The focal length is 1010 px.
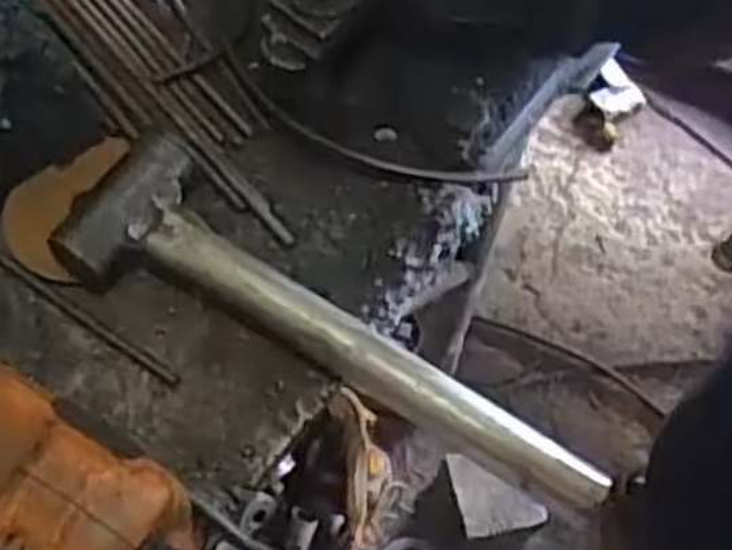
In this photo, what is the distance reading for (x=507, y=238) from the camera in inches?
56.37

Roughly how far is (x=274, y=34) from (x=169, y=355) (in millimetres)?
146

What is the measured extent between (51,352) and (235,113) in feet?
0.46

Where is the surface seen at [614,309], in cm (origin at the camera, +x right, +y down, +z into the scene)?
(33.7, 4.5, 139.8)

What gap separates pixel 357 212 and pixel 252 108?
0.249 ft

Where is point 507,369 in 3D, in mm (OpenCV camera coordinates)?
(186, 123, 1347)

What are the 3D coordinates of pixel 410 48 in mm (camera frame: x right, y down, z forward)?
(21, -104, 462)

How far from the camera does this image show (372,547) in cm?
121.5

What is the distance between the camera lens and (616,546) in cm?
124.5

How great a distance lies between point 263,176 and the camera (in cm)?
46.7

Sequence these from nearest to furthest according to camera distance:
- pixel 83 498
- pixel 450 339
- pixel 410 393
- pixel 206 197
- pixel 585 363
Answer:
pixel 83 498 → pixel 410 393 → pixel 206 197 → pixel 450 339 → pixel 585 363

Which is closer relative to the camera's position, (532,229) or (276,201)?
(276,201)

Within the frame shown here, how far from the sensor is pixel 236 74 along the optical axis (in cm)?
47.9

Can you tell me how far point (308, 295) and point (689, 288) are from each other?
3.624 ft

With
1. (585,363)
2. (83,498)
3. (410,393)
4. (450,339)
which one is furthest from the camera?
(585,363)

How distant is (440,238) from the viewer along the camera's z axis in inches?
16.84

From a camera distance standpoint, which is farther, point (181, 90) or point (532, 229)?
point (532, 229)

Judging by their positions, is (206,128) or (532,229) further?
(532,229)

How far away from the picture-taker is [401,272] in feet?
1.41

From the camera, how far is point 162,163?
1.417ft

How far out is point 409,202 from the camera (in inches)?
17.55

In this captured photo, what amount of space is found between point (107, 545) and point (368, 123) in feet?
0.79

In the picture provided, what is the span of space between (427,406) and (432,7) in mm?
175
